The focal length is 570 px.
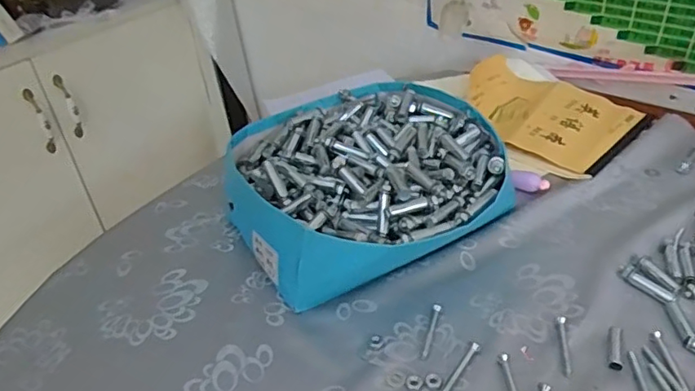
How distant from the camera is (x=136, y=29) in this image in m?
1.241

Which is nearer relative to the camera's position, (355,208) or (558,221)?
(355,208)

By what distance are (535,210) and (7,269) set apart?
3.496ft

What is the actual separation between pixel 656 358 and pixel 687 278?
0.106m

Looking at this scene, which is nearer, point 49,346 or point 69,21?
point 49,346

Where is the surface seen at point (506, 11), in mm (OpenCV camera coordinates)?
(241, -279, 869)

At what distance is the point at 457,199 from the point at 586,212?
0.570 ft

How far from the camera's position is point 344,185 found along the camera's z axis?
578 millimetres

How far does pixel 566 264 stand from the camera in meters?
0.569

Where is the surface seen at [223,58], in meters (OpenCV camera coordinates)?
(-0.294, -0.326, 1.360)

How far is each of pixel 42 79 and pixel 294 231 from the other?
858 mm

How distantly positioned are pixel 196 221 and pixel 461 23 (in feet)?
1.791

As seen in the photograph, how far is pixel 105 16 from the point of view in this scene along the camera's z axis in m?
1.220

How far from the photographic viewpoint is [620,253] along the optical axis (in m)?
0.573

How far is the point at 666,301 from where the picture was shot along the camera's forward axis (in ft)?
1.683

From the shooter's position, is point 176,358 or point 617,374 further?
point 176,358

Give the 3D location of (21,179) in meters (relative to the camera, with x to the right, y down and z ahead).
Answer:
(-0.657, -0.032, 1.154)

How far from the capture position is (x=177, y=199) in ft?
2.332

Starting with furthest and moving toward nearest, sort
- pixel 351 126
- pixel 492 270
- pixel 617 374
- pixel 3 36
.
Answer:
pixel 3 36
pixel 351 126
pixel 492 270
pixel 617 374

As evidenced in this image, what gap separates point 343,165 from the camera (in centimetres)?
58.4

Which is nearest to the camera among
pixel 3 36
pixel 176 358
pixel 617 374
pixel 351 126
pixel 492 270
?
pixel 617 374

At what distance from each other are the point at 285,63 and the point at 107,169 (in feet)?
1.513

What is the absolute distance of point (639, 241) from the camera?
0.586 meters
